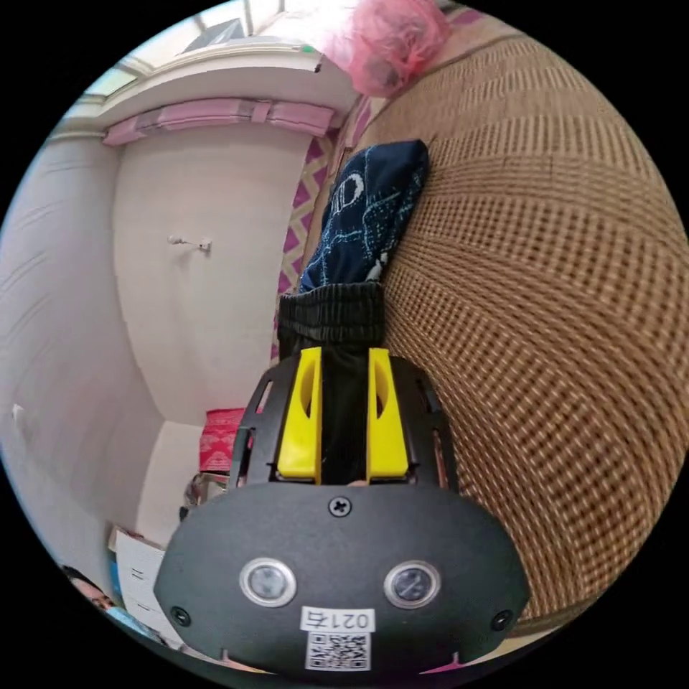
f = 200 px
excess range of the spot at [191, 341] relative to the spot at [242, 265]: 0.41 meters
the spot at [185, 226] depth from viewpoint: 1.70 meters
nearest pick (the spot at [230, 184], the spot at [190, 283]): The spot at [230, 184]
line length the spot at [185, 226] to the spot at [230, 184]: 0.73 meters
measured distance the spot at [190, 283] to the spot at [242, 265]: 0.79 meters
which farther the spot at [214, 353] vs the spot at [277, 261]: The spot at [214, 353]
